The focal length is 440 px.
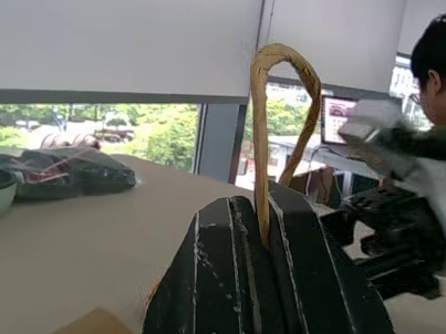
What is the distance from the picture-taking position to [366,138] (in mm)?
248

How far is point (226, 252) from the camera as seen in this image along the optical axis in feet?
0.22

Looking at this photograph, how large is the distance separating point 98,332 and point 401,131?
0.25 m

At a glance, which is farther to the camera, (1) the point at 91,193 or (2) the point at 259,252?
(1) the point at 91,193

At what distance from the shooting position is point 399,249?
0.855 feet

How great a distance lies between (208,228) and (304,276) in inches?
0.74

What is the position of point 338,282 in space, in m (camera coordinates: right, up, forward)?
(0.016, -0.016, 0.062)

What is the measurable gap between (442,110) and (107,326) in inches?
35.66

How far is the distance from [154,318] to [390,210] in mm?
233

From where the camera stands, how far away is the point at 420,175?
25.5 centimetres

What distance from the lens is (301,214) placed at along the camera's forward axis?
0.07 meters

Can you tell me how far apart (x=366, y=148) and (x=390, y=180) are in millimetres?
33

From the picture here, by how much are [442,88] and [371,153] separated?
83.2 cm

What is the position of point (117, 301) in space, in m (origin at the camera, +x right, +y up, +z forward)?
(-0.090, -0.114, 0.365)

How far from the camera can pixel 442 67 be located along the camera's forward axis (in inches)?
37.98

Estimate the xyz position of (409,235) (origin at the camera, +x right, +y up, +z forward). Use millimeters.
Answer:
(109, -41, 261)

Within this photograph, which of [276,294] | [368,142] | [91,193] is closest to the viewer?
[276,294]

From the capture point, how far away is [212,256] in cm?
6.7

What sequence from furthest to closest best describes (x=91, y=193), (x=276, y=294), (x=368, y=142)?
(x=91, y=193), (x=368, y=142), (x=276, y=294)

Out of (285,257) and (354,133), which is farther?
(354,133)

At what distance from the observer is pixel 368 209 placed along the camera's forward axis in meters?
0.28

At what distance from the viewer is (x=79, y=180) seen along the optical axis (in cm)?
61.0

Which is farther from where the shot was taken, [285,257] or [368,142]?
[368,142]
